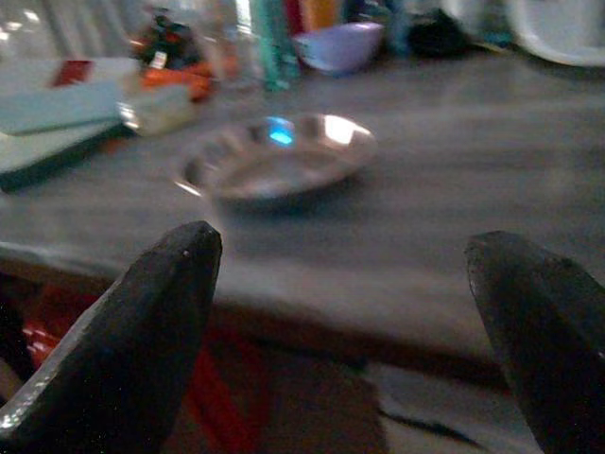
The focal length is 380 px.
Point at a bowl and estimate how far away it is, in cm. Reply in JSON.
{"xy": [269, 161], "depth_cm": 31.1}
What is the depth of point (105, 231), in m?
0.261
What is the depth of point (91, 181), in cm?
35.1
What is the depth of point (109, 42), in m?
0.953
